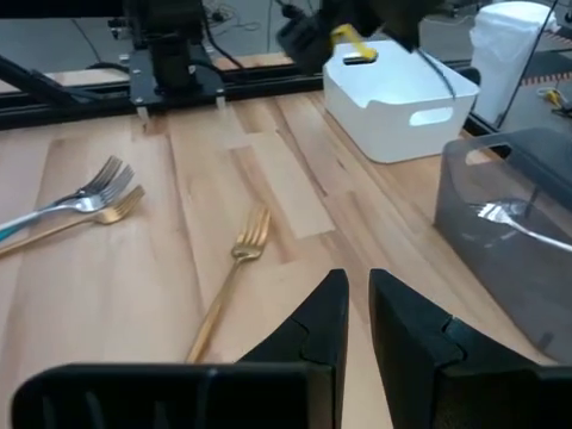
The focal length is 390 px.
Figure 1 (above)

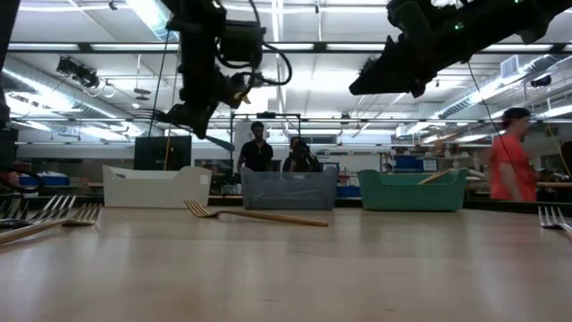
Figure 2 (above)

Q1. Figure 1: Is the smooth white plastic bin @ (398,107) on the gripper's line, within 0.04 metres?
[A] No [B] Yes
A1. [A]

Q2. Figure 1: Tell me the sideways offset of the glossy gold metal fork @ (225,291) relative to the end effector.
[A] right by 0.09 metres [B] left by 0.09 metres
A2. [B]

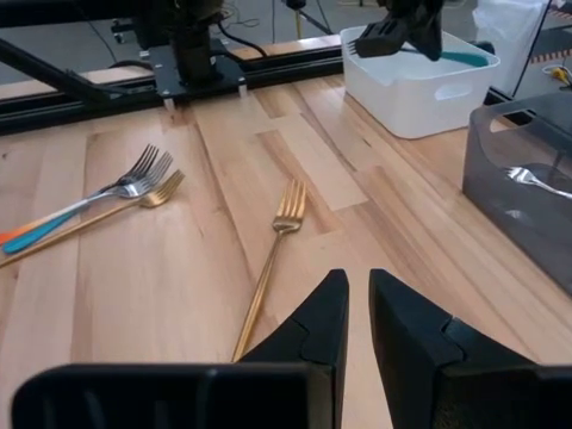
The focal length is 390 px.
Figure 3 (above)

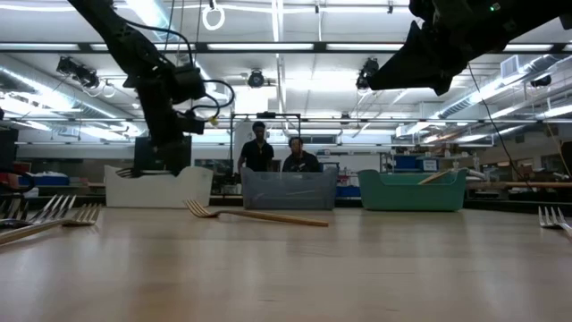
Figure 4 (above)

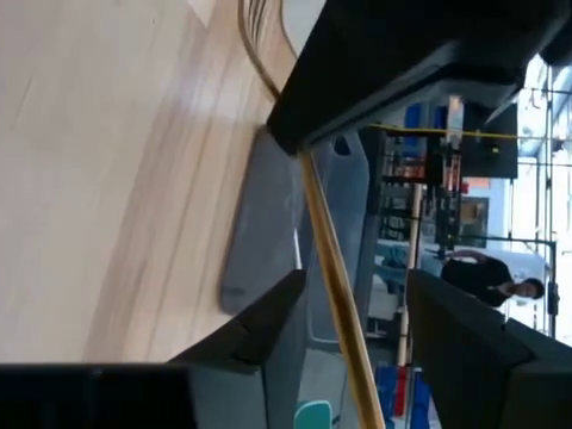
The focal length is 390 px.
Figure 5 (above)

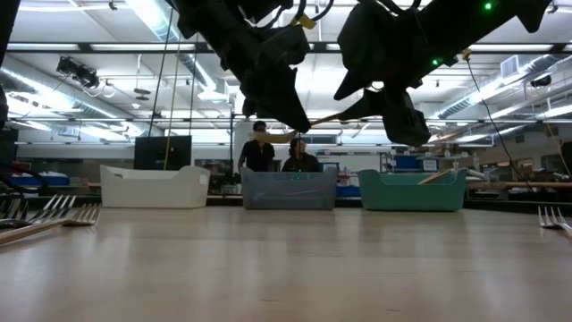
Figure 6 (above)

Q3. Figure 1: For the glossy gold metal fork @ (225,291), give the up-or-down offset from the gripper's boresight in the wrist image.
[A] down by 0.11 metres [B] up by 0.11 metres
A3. [A]

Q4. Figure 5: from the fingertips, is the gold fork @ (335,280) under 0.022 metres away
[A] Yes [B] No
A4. [A]

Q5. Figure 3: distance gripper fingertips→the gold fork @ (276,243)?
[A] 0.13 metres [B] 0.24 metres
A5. [B]

